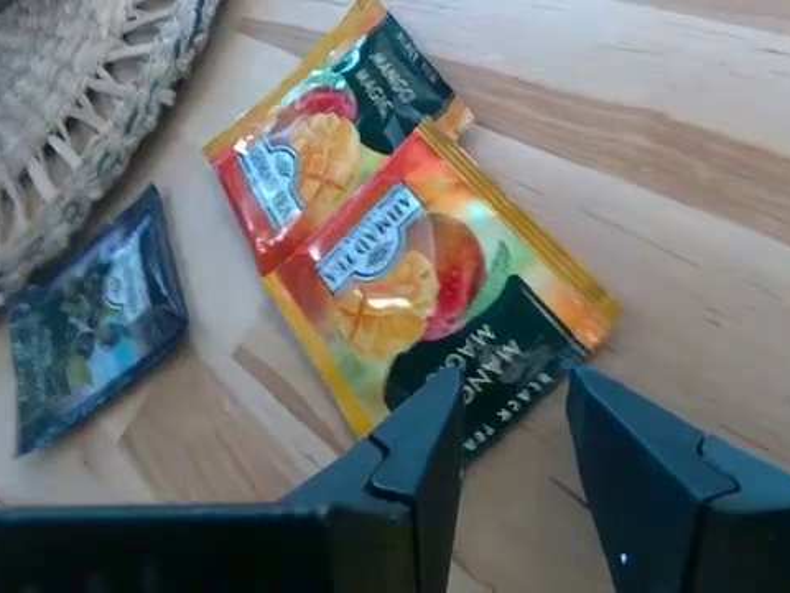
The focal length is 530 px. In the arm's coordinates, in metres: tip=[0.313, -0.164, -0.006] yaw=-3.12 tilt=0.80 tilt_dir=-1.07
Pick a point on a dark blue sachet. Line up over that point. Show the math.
Dark blue sachet: pixel (96, 336)
Going straight down, the gripper lands at: (533, 394)
Gap right in the picture ≈ -0.145 m
Gap up in the picture ≈ 0.027 m
Picture right, in the arm's axes = (cos(yaw), sin(yaw)) = (cos(-3.12), sin(-3.12)) = (-1.000, -0.022)
Picture up, in the arm's axes = (-sin(yaw), cos(yaw)) = (0.022, -1.000)
Move = gap right · picture right + gap up · picture up = -0.145 · (-1.000, -0.022) + 0.027 · (0.022, -1.000) = (0.146, -0.024) m
New position = tip + move = (0.313, -0.164) + (0.146, -0.024) = (0.459, -0.188) m
Length of the move = √(0.146² + (-0.024)²) = 0.148 m
Lined up already (within 0.02 m)? 0.148 ≥ 0.02, so no
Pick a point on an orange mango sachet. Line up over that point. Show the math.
Orange mango sachet: pixel (418, 280)
Going straight down, the gripper lands at: (533, 394)
Gap right in the picture ≈ -0.027 m
Gap up in the picture ≈ 0.030 m
Picture right, in the arm's axes = (cos(yaw), sin(yaw)) = (cos(-3.12), sin(-3.12)) = (-1.000, -0.022)
Picture up, in the arm's axes = (-sin(yaw), cos(yaw)) = (0.022, -1.000)
Move = gap right · picture right + gap up · picture up = -0.027 · (-1.000, -0.022) + 0.030 · (0.022, -1.000) = (0.028, -0.029) m
New position = tip + move = (0.313, -0.164) + (0.028, -0.029) = (0.341, -0.193) m
Length of the move = √(0.028² + (-0.029)²) = 0.040 m
Lined up already (within 0.02 m)? 0.040 ≥ 0.02, so no
